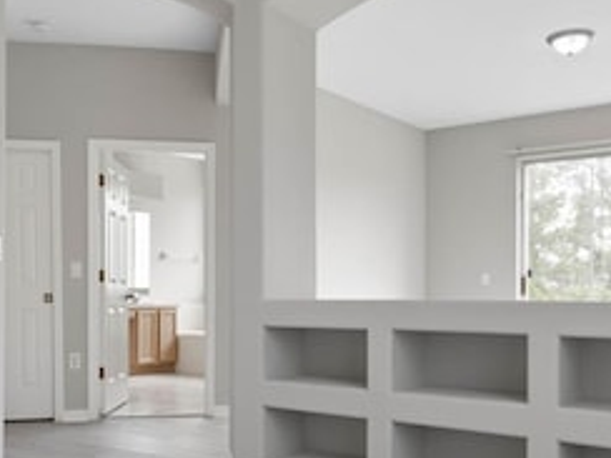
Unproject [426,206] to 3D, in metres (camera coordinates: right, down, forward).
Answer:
(1.37, -0.23, 8.38)

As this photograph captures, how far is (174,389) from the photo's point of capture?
7.19 m

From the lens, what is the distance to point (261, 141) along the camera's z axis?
369 centimetres

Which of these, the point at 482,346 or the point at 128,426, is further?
the point at 128,426

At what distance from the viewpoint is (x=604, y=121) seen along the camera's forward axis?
7.29m

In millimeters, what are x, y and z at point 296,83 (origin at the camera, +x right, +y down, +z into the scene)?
(-47, -743, 3899)

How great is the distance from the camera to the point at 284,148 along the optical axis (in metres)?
3.78

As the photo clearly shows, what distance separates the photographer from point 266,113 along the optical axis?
12.2 ft

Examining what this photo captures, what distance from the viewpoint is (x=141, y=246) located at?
367 inches

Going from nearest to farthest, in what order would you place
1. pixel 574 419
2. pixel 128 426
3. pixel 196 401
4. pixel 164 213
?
pixel 574 419, pixel 128 426, pixel 196 401, pixel 164 213

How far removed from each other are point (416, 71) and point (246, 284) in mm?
3238

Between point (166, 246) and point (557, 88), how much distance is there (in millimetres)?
5130

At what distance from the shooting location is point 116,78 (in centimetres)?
563

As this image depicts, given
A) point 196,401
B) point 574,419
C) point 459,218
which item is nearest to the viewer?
point 574,419

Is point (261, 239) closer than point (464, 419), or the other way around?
point (464, 419)

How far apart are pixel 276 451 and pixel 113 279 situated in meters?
2.70

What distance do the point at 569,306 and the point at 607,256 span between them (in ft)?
16.1

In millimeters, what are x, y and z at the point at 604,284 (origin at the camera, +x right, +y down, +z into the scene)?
(2962, 564, 7333)

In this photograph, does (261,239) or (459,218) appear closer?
(261,239)

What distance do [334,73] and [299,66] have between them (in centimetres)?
247

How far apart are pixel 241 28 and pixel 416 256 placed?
4.87 metres

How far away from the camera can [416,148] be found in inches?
326

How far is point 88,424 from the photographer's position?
204 inches
